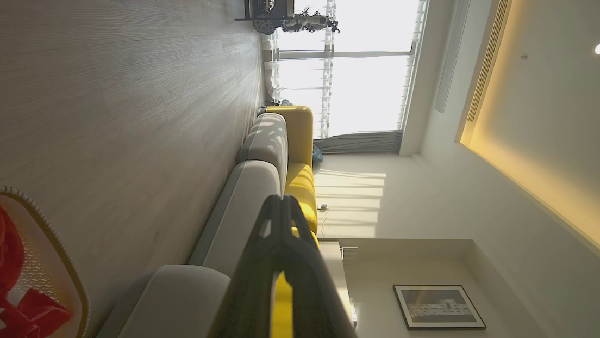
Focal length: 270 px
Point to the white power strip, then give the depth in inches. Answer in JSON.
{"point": null, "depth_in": null}
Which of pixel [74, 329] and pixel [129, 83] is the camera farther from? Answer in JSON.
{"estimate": "pixel [129, 83]"}
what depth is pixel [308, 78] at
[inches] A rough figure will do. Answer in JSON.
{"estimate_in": 149}
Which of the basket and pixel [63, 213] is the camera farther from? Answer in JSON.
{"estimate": "pixel [63, 213]"}
